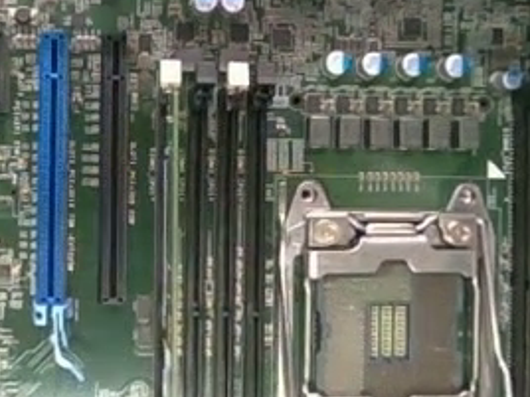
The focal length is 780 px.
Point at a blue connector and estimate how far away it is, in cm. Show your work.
Pixel: (50, 307)
Opposite edges: (44, 34), (58, 364)
Apparent size = sqrt((58 - 44)**2 + (364 - 34)**2) = 330 px
Actual size ~ 10.9 cm
Depth = focal length * actual size / apparent size = 780 * 10.9 / 330 = 25.8 cm
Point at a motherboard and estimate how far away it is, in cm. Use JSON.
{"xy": [190, 176], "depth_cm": 26.9}
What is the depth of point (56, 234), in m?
0.261
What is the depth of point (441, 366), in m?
0.271
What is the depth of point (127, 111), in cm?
26.7
